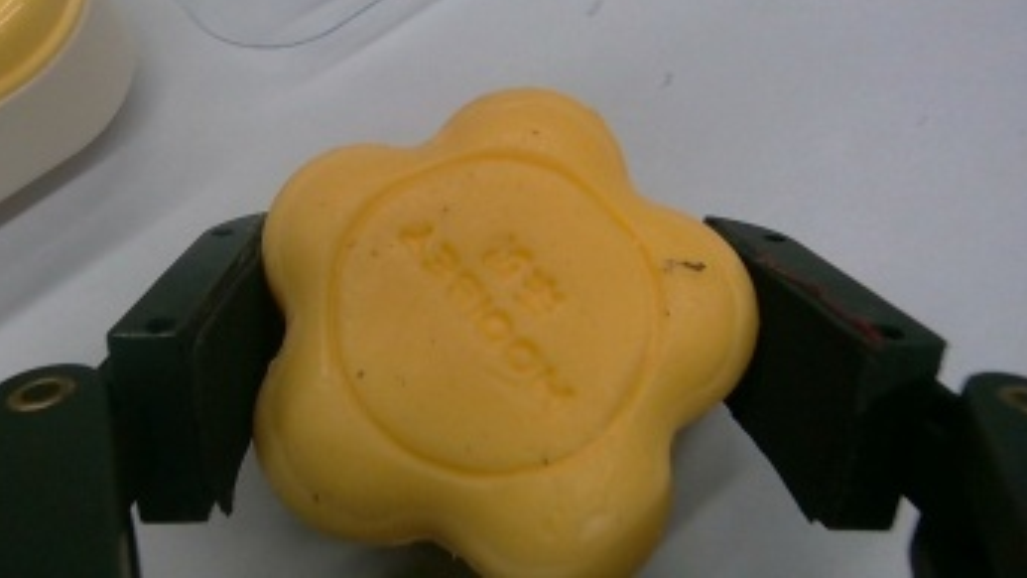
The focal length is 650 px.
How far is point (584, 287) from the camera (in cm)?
6.5
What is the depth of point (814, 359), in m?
0.07
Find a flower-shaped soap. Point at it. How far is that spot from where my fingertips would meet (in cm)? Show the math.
Where the fingertips would meet: pixel (481, 263), depth ≈ 11.4 cm
Flower-shaped soap: pixel (519, 308), depth ≈ 6.5 cm
Forward = object depth − fingertip depth = 6.5 − 11.4 = -4.9 cm
Right of the fingertips ≈ 0.0 cm
Down from the fingertips ≈ 0.1 cm
Total distance = √(forward² + right² + down²) = √((-4.9)² + 0.0² + 0.1²) = 4.9 cm
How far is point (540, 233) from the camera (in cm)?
6.7
